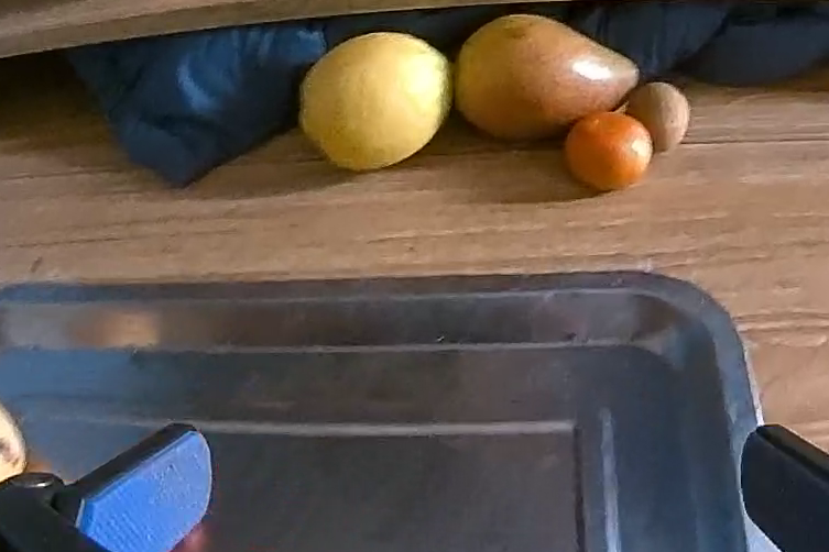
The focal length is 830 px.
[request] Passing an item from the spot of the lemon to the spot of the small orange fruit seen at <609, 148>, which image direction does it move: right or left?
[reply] right
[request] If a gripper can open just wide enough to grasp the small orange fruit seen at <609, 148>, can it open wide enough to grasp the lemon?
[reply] no
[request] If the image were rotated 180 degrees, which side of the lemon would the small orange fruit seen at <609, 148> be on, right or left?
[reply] left
